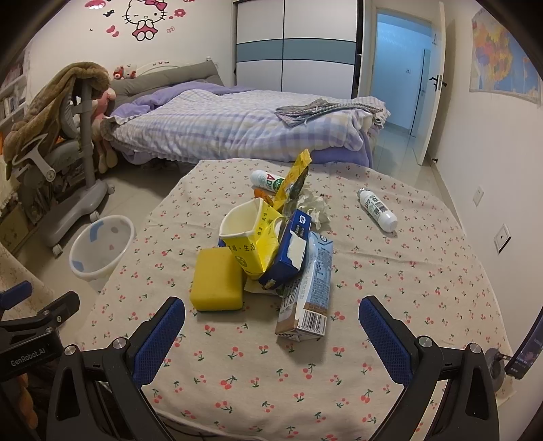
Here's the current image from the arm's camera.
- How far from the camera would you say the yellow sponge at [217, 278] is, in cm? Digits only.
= 24.3
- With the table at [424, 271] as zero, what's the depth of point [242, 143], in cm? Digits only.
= 31.0
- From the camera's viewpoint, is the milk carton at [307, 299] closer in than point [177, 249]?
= yep
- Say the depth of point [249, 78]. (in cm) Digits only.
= 220.4
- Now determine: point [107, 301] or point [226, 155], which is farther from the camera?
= point [226, 155]
